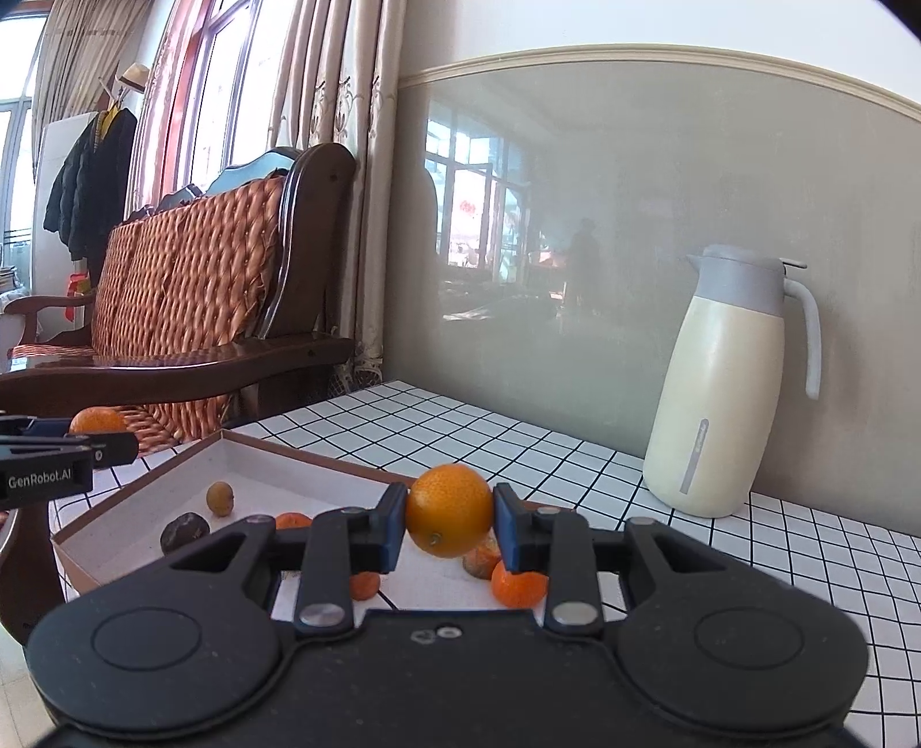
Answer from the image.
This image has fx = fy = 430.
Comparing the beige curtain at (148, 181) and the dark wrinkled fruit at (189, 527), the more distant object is the beige curtain.
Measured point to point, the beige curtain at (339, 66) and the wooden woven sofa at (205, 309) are 53.7 centimeters apart.
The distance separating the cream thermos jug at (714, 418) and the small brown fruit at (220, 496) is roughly 44.7 centimeters.
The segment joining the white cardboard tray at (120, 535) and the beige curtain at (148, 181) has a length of 186.5 centimeters.
